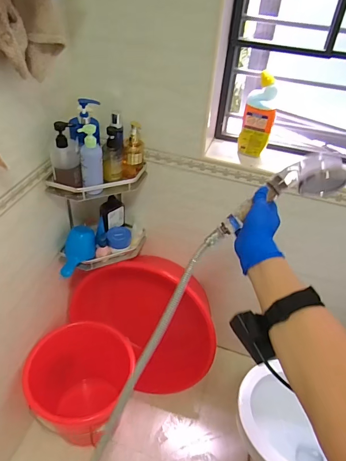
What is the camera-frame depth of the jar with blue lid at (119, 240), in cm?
122.4
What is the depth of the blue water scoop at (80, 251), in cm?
113.7
